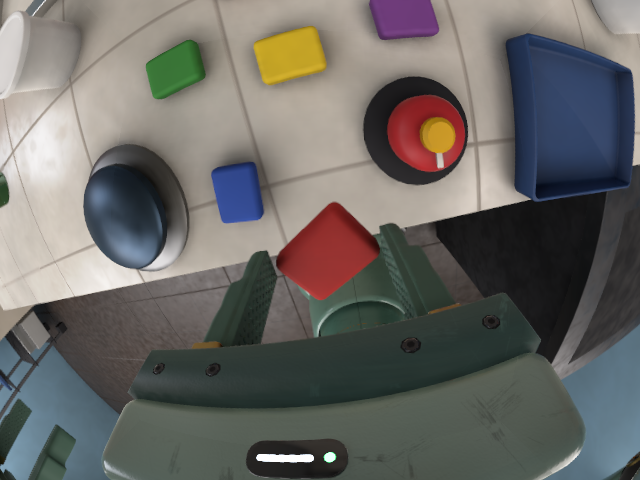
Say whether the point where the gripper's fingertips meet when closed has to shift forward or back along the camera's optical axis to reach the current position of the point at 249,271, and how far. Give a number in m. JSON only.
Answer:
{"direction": "back", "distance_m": 0.020}

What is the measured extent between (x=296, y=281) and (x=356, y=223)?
4.9cm

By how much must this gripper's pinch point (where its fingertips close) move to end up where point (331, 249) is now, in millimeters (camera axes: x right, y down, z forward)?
(3, -2, -7)

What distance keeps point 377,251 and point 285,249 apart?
5.3 centimetres

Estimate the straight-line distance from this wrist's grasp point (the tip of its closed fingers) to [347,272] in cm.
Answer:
1.7

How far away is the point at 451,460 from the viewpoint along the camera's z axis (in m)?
0.03

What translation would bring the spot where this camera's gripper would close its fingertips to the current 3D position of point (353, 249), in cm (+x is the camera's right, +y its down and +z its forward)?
(1.5, -0.2, -0.7)

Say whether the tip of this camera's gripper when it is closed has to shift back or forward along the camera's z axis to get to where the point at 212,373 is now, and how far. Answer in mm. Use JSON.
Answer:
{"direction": "back", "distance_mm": 93}

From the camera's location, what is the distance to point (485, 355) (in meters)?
0.04

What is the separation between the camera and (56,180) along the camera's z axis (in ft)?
0.74

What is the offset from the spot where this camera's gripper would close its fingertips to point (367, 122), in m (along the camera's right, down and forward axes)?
(0.035, -0.102, 0.047)

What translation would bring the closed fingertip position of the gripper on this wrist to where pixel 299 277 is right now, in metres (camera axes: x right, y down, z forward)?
(-0.015, 0.015, 0.001)

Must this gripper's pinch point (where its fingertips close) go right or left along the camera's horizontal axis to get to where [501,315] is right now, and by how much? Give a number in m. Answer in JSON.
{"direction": "right", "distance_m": 0.041}

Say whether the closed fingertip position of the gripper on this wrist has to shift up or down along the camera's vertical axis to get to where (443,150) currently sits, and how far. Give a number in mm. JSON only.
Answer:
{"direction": "up", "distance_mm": 70}

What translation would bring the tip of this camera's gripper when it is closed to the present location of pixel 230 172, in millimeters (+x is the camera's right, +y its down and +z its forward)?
(-78, -64, 58)

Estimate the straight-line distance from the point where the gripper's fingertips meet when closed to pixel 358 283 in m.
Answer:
0.64

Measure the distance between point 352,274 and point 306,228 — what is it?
0.123 ft

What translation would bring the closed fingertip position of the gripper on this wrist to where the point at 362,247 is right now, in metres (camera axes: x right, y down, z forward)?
(0.020, -0.003, -0.008)

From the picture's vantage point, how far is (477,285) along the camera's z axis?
0.82 meters

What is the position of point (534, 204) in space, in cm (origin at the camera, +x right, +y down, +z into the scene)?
(45.7, -7.6, 43.7)
